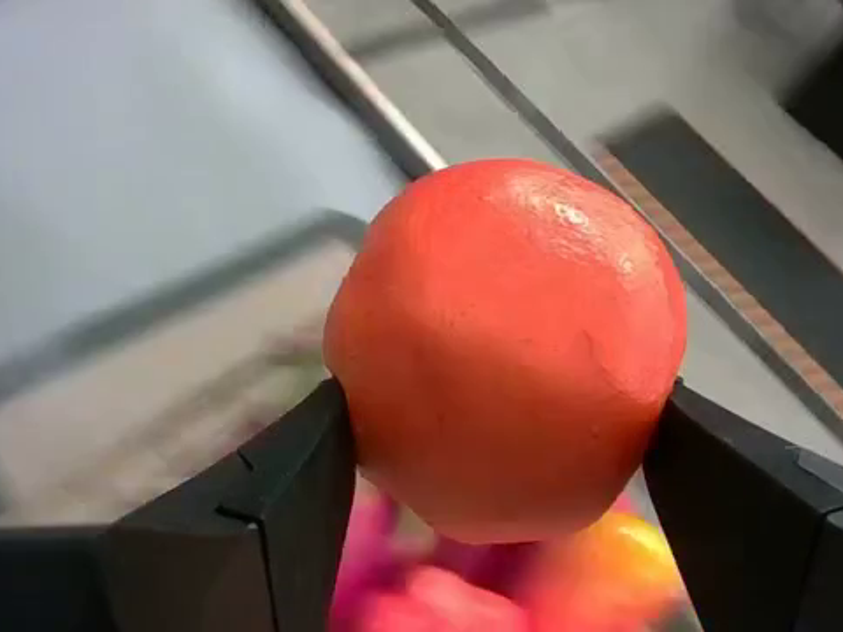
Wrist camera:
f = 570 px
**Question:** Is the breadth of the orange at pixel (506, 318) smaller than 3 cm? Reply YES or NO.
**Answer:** NO.

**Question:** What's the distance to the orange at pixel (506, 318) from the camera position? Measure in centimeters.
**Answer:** About 8.2 cm.

